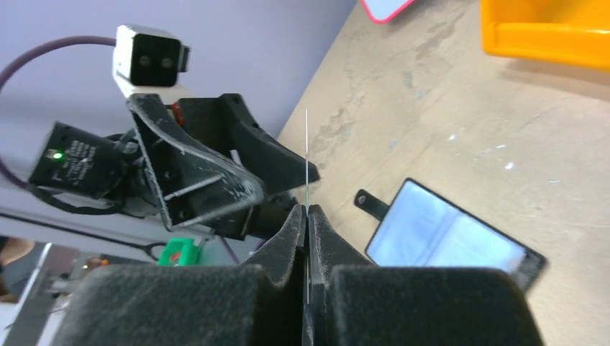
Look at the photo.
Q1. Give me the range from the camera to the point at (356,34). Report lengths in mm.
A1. I'd say 575 millimeters.

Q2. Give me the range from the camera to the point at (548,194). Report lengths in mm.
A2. I'd say 237 millimeters.

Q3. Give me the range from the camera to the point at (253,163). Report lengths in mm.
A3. I'd say 264 millimeters.

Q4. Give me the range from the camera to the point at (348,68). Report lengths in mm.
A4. I'd say 558 millimeters.

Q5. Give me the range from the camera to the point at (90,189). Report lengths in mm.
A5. I'd say 268 millimeters.

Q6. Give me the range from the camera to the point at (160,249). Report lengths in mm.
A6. I'd say 982 millimeters.

